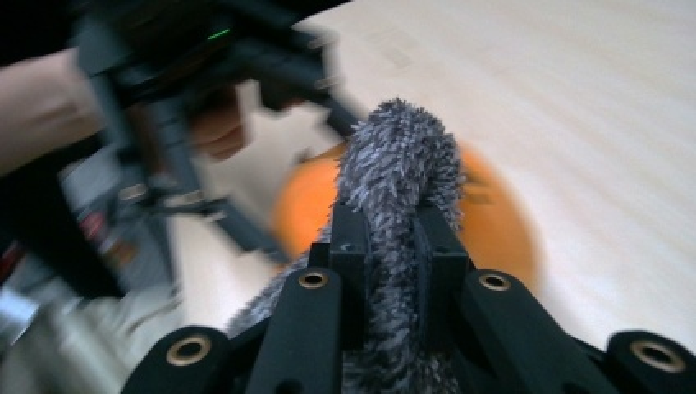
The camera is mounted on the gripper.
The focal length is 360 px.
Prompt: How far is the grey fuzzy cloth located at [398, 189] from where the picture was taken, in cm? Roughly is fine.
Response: roughly 9 cm

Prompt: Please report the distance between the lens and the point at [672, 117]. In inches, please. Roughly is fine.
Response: roughly 10 in

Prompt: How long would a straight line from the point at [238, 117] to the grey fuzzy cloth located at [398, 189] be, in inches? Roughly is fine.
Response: roughly 6 in

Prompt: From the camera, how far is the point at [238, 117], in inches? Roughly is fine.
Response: roughly 8 in

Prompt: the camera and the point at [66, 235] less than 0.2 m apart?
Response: nope

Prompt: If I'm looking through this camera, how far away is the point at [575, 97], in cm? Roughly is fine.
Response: roughly 30 cm

